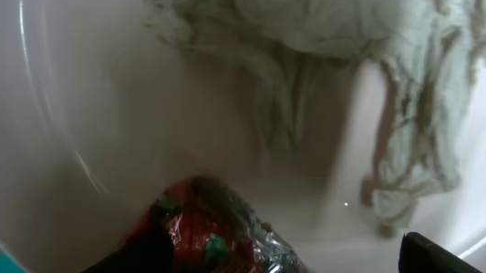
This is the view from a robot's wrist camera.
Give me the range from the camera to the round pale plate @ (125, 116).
About 83 millimeters
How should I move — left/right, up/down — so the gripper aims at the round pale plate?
45 millimeters to the left, 42 millimeters up
